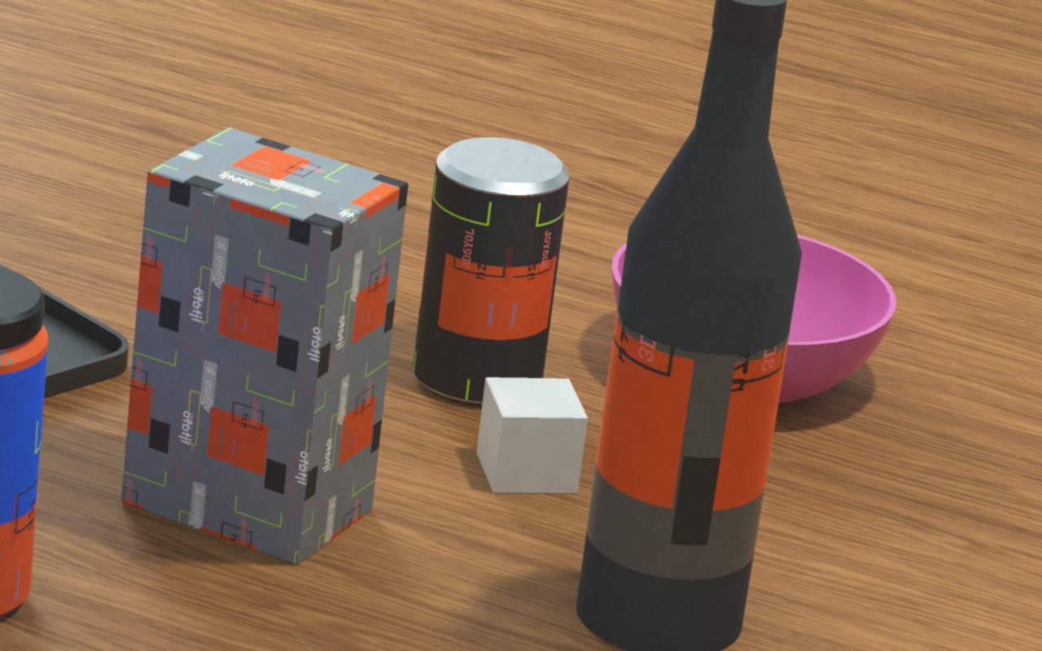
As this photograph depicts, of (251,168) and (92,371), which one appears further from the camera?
(92,371)

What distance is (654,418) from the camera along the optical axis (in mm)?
1637

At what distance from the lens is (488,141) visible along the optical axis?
1.884 metres

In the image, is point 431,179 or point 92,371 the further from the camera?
point 431,179

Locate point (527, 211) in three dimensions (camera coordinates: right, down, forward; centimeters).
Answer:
(0.3, -5.6, 184.4)

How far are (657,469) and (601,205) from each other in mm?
516

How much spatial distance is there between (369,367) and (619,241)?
0.399 m

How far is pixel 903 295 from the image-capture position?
2077 mm

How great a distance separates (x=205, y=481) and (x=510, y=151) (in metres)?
0.257

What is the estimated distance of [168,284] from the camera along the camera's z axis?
5.578ft

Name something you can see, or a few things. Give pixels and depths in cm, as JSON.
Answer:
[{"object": "box", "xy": [262, 342], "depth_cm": 168.7}, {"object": "block", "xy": [531, 435], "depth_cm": 179.7}]

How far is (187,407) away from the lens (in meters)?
1.718

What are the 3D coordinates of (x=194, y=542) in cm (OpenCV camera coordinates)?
(-14.9, 9.9, 172.8)

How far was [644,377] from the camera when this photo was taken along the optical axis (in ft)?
5.360

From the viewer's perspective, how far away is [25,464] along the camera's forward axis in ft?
5.298

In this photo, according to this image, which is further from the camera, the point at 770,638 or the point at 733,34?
the point at 770,638

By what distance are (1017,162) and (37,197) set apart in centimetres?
60.3

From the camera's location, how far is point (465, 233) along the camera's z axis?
72.84 inches
